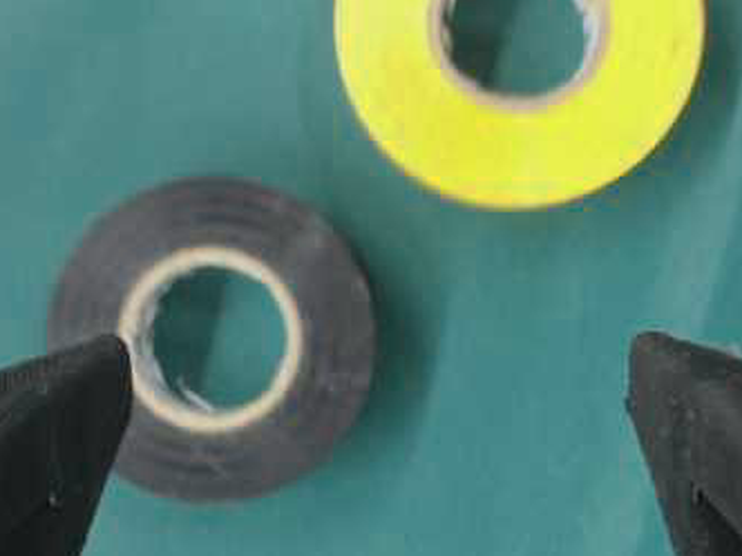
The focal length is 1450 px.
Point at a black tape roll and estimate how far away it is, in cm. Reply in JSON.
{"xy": [188, 452], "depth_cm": 28.4}
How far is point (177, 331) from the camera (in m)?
0.297
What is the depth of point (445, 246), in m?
0.298
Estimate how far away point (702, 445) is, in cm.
12.2
